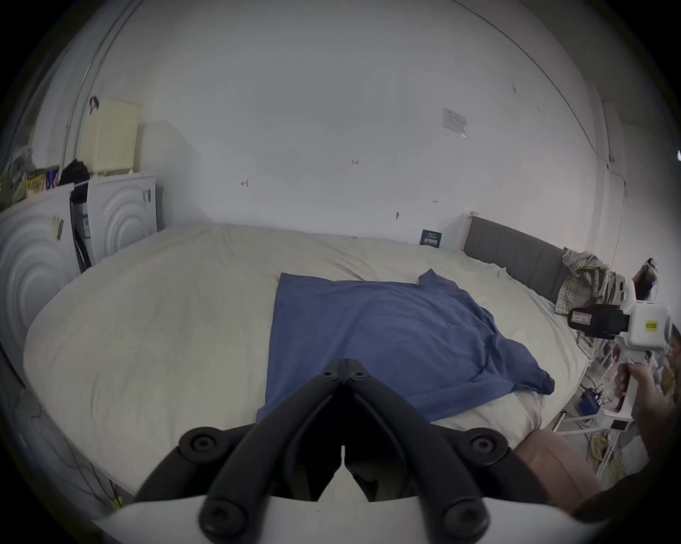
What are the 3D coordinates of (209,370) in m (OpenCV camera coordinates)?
(-0.206, 0.154, 0.249)

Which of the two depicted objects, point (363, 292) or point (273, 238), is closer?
point (363, 292)

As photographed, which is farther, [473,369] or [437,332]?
[437,332]

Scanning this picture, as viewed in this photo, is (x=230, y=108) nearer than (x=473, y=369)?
No

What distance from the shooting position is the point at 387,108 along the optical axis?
3.160ft

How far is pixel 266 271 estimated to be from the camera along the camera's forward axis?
0.577m

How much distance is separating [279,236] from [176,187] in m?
0.853

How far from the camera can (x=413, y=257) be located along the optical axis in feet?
3.228

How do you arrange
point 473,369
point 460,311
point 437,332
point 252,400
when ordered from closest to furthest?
point 252,400 < point 473,369 < point 437,332 < point 460,311

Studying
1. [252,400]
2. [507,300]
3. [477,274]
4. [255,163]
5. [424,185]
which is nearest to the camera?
[252,400]

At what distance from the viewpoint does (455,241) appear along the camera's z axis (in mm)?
1419

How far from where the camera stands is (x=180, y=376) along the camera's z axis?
21.9 centimetres

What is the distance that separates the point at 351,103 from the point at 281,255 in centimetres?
101.0

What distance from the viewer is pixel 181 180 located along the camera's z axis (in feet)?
3.072

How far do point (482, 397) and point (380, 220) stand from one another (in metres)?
1.158

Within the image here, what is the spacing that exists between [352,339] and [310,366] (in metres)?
0.107

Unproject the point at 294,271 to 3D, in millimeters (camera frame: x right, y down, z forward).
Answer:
(-142, -4, 608)

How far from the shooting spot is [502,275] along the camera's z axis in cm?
88.7

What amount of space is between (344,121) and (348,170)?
0.308 m

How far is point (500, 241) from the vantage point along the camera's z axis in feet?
3.246

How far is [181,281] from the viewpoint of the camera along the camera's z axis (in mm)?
437

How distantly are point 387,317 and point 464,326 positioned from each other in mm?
217

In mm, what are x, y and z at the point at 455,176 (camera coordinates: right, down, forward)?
(826, -695, 1208)
